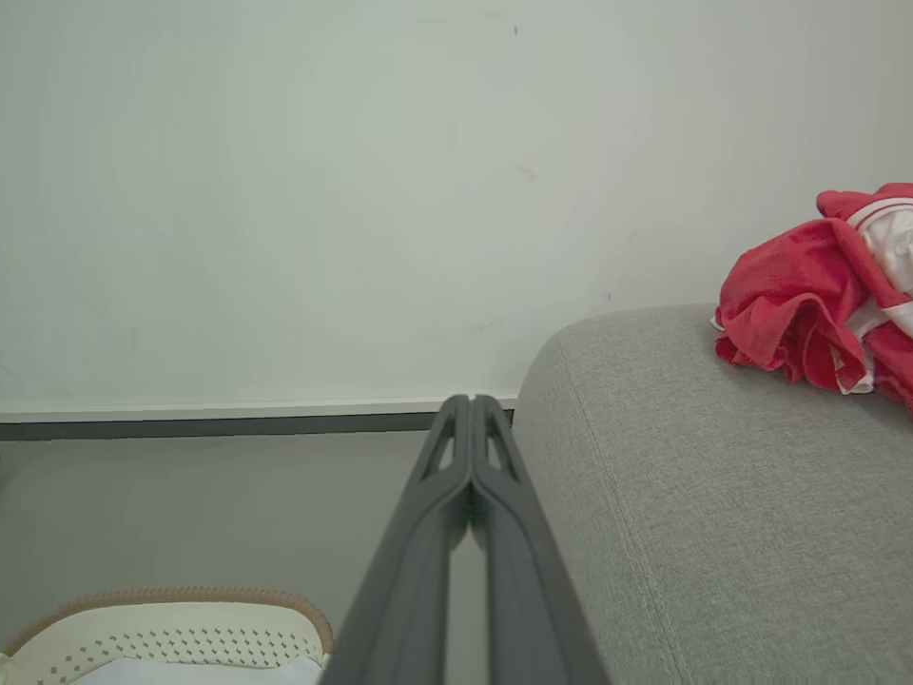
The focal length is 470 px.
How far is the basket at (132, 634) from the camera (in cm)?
40.8
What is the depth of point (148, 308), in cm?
71.5
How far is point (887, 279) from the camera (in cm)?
27.3
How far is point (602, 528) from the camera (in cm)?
28.1
